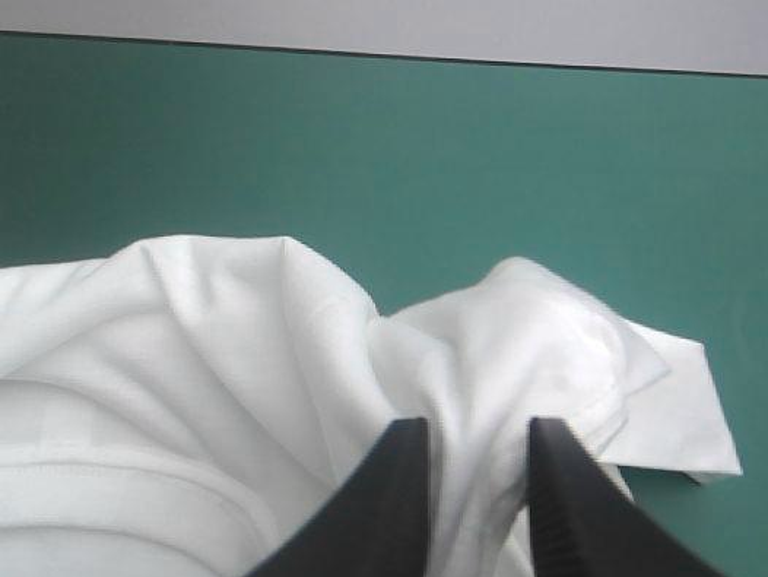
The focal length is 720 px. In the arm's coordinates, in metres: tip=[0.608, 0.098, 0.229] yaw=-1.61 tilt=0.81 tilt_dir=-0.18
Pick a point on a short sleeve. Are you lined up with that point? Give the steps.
Short sleeve: pixel (665, 403)
Spot straight below the gripper: (473, 469)
Gap right in the picture ~ 0.095 m
Gap up in the picture ~ 0.053 m
Picture right, in the arm's axes = (cos(yaw), sin(yaw)) = (cos(-1.61), sin(-1.61)) = (-0.039, -0.999)
Picture up, in the arm's axes = (-sin(yaw), cos(yaw)) = (0.999, -0.039)
Move = gap right * picture right + gap up * picture up = 0.095 * (-0.039, -0.999) + 0.053 * (0.999, -0.039) = (0.049, -0.097) m
Goal = tip + move = (0.608, 0.098) + (0.049, -0.097) = (0.657, 0.001) m
Distance to move = sqrt(0.049**2 + (-0.097)**2) = 0.109 m
Lined up (within 0.02 m)? 0.109 >= 0.02, so no
